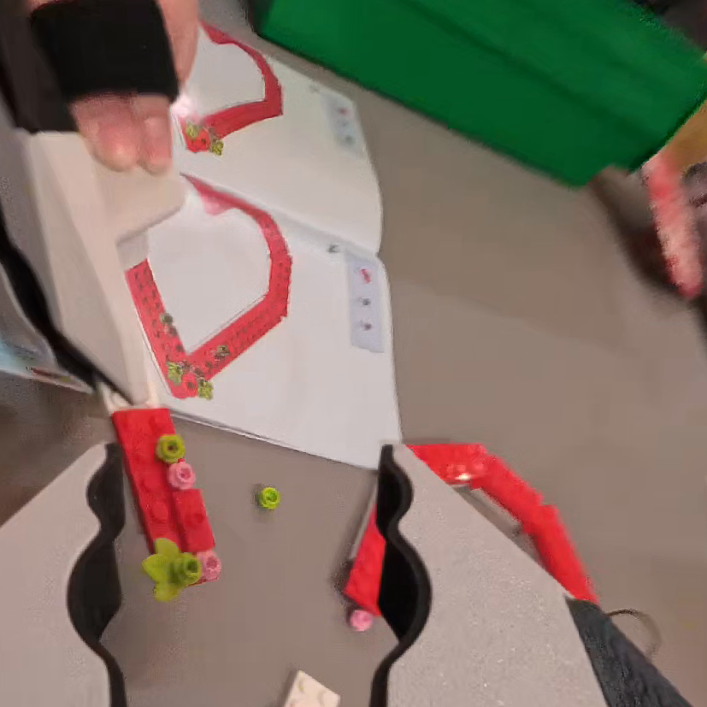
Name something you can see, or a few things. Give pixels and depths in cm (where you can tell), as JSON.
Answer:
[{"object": "red strip", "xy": [164, 494], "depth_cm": 16.8}, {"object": "green bin", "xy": [453, 2], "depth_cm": 43.2}, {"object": "green stud", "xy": [268, 497], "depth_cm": 23.5}, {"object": "pink stud", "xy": [361, 620]}, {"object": "open instruction booklet", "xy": [284, 312], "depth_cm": 29.8}]

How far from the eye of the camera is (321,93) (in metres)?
0.42

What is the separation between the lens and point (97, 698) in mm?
67

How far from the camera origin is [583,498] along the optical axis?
0.35m

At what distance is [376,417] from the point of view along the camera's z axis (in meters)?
0.29

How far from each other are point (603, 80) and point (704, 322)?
0.19 meters

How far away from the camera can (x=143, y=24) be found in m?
0.19

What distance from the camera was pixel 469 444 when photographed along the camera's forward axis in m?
0.30

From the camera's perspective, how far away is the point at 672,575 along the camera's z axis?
0.36 meters

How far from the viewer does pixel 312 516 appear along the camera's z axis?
24.4 cm

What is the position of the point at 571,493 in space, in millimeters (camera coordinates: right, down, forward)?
(103, 73, 346)

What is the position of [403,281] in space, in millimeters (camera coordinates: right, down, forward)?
(22, -29, 369)

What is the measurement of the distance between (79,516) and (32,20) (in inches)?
5.15
